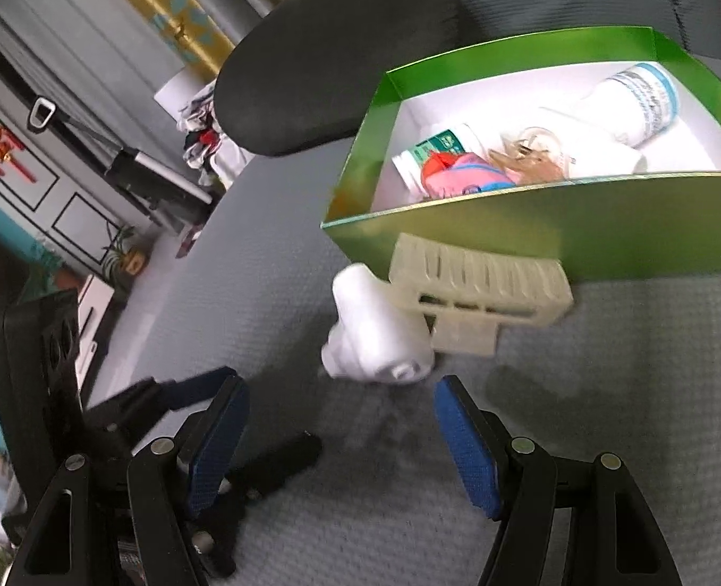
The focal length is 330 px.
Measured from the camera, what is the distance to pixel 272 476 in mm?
168

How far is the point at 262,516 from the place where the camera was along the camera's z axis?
0.504 ft

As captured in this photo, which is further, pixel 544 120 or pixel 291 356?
pixel 291 356

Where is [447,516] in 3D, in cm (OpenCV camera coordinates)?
(3.9, 9.7, 11.6)

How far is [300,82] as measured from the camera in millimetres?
327

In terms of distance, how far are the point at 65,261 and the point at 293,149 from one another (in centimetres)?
209.9

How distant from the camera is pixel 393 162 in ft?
0.740

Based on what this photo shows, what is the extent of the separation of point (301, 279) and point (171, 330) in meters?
0.188

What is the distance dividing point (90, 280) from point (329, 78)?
6.443ft

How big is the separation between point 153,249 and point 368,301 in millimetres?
2329

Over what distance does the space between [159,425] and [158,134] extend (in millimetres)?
1453

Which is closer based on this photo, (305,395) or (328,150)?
(305,395)

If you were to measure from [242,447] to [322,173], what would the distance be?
0.279 m

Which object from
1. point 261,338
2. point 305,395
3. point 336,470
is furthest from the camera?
point 261,338

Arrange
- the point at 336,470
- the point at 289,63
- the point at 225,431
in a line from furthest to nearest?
the point at 289,63, the point at 336,470, the point at 225,431

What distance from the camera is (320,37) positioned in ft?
0.978

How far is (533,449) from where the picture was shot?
7.0cm

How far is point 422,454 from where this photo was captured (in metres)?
0.139

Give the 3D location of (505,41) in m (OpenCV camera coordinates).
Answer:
(0.119, -0.200, 0.186)

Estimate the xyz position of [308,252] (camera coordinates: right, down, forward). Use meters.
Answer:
(-0.043, -0.034, 0.270)

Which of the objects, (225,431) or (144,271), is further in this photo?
(144,271)

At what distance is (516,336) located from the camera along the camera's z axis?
14.8cm

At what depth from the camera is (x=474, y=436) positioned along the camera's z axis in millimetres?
79
